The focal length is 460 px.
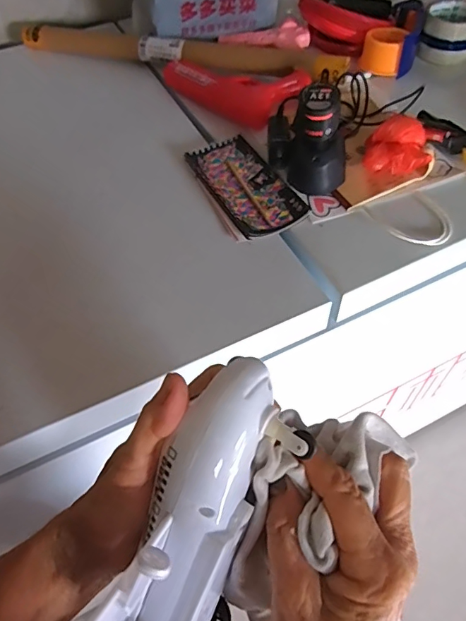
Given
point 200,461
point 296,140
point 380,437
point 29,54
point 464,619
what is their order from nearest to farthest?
point 200,461 → point 380,437 → point 296,140 → point 29,54 → point 464,619

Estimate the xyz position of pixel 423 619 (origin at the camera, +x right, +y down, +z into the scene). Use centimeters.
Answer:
(44.0, 71.5, 105.8)

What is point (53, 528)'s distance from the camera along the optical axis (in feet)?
0.842

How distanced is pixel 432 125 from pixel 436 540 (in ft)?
3.337

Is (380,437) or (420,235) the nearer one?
(380,437)

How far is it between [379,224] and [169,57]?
0.459 metres

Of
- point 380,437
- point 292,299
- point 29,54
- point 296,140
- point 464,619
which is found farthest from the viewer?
point 464,619

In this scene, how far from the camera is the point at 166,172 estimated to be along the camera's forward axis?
59.8 centimetres

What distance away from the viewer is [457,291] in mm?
860

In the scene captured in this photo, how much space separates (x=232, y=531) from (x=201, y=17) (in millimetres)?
777

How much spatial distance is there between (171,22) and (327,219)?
0.458m

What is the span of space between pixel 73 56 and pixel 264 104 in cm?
38.7

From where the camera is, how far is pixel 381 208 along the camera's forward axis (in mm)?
538

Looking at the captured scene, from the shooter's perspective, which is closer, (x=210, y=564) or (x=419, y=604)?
(x=210, y=564)

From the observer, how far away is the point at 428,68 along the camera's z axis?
2.403 feet

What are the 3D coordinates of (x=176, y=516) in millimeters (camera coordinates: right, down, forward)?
(-26, 96, 214)

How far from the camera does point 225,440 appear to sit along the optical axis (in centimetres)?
21.1

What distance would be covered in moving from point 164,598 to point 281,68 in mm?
681

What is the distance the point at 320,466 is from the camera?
0.721 feet

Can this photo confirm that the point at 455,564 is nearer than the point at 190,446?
No

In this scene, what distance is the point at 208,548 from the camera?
212mm

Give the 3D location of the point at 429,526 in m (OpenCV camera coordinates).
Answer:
(0.497, 0.547, 1.155)

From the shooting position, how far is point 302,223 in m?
0.533
